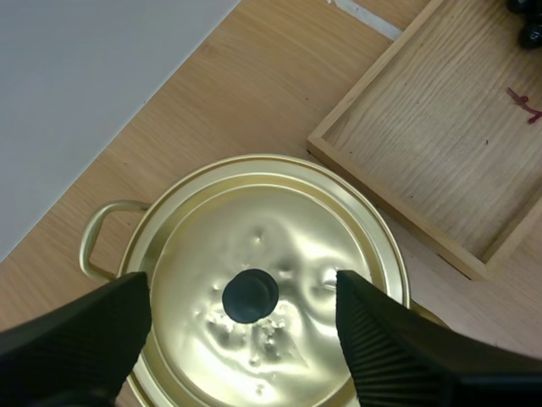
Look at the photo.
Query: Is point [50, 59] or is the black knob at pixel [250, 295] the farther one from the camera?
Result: Point [50, 59]
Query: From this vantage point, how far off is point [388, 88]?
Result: 26.8 cm
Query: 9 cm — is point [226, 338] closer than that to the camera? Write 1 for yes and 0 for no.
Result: 0
